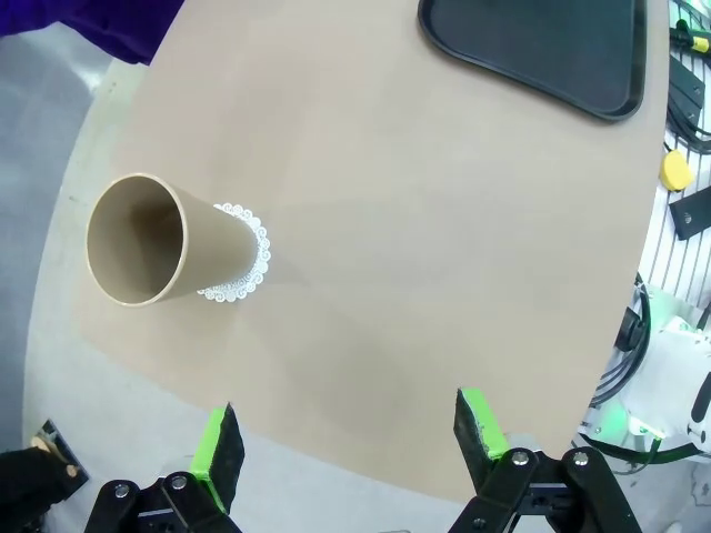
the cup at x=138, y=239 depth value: 29 cm
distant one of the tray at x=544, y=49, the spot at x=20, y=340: the spot at x=20, y=340
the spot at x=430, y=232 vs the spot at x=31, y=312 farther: the spot at x=31, y=312
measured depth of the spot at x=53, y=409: 136 cm
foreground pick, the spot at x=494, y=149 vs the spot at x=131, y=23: the spot at x=494, y=149
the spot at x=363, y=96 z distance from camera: 37 cm
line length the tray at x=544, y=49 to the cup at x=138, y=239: 44 cm
